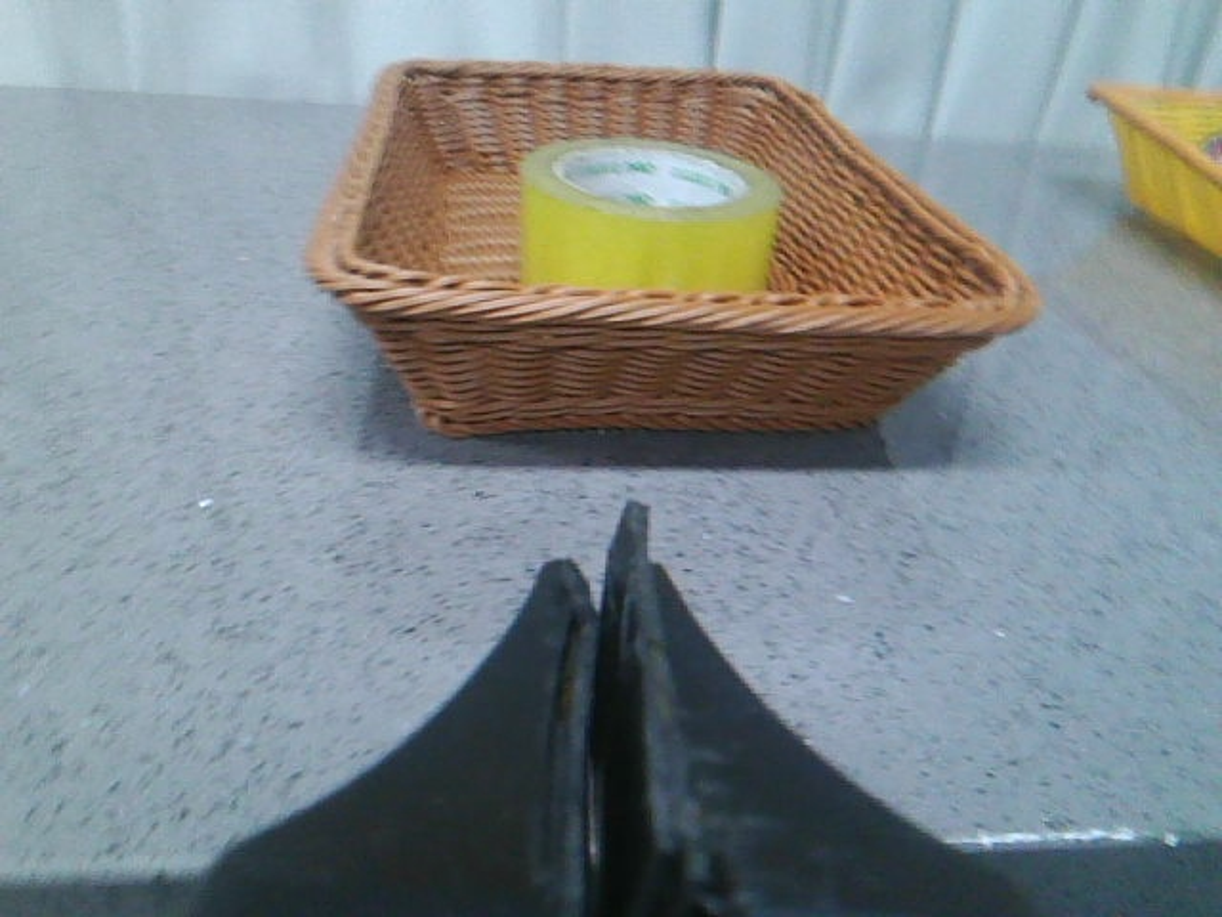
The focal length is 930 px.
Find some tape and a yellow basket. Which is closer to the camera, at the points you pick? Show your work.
Tape: at (621, 211), depth ≈ 35.5 cm
Yellow basket: at (1165, 128), depth ≈ 54.8 cm
Compare the depths: 35.5 < 54.8
Closer: tape
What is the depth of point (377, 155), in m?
0.391
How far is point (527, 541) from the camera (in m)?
0.285
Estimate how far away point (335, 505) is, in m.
0.292
